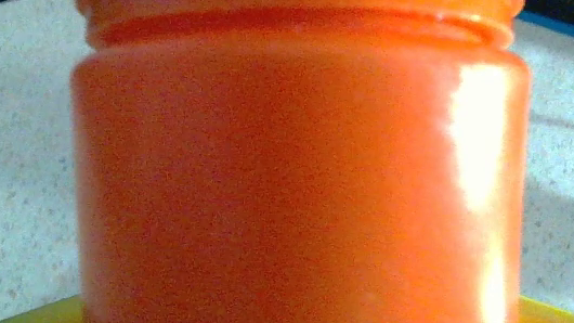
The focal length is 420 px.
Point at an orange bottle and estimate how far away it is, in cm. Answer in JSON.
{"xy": [300, 98], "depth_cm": 4.1}
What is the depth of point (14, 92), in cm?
34.4
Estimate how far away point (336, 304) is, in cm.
4.3
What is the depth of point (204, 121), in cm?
4.3
